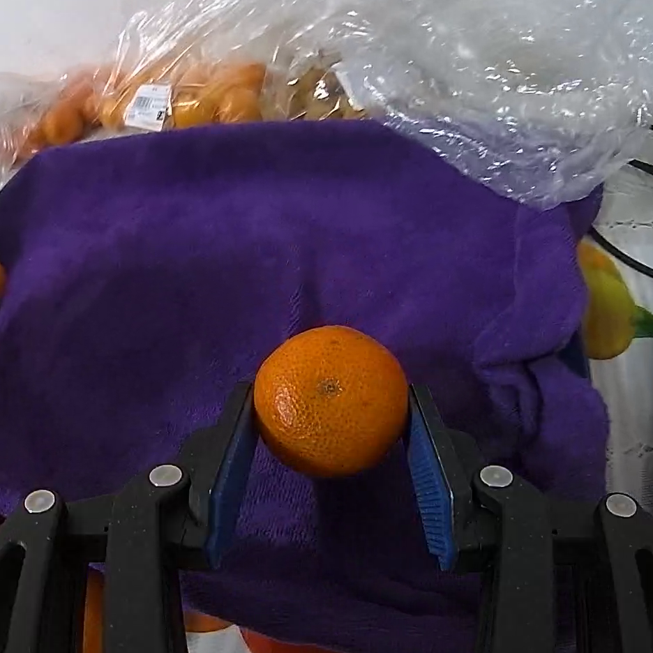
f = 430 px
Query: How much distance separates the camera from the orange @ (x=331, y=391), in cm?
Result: 10.2 centimetres
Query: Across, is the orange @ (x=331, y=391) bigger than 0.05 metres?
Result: no
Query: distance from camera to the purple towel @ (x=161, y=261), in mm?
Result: 203 millimetres
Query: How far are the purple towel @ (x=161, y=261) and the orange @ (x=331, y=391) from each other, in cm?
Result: 13.7 centimetres
